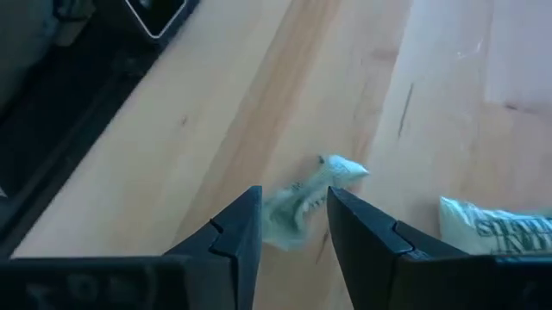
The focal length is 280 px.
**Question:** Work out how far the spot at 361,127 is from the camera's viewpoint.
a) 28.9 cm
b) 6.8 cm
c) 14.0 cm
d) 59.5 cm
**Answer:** c)

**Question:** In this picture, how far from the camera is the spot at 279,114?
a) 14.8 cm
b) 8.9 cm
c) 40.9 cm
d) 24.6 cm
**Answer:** a)

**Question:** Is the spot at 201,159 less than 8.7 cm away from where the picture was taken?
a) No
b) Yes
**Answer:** a)

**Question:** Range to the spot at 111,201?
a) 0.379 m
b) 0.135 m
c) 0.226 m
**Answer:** b)

